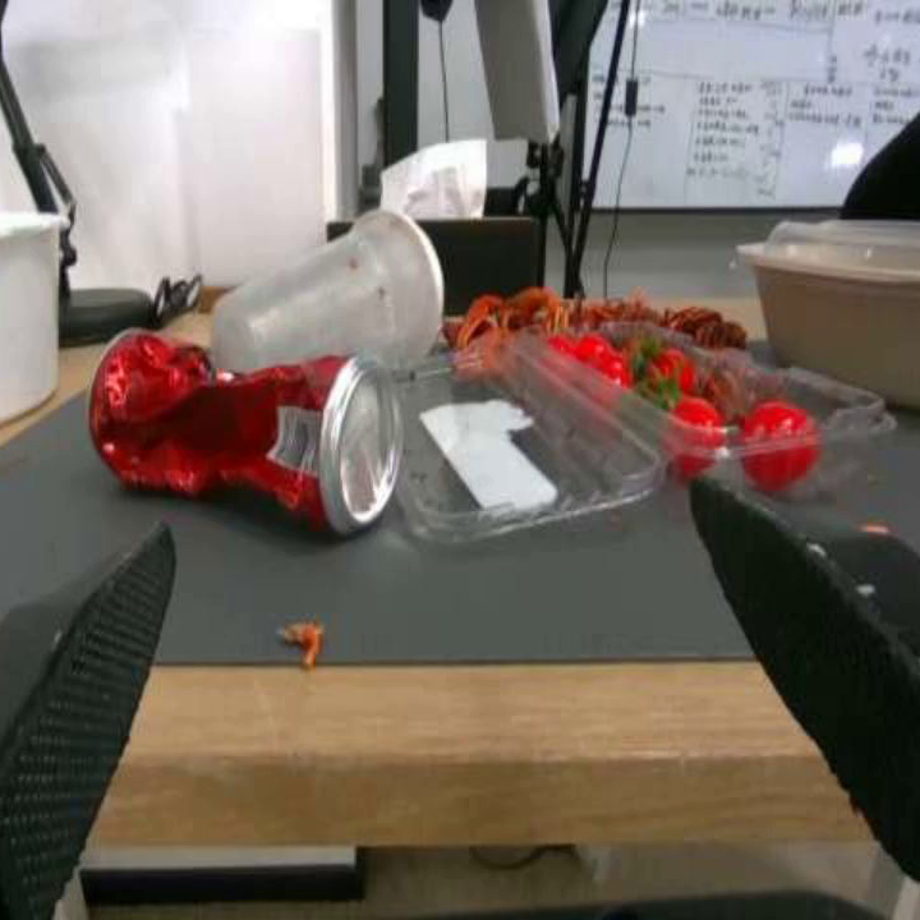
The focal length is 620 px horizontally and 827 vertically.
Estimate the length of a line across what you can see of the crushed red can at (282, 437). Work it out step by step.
True size ~ 14.0 cm
Edges: (88, 414), (400, 451)
Apparent size = sqrt((400 - 88)**2 + (451 - 414)**2) = 314 px
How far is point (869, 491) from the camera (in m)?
0.275
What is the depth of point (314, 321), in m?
0.373
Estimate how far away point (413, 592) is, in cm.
21.2
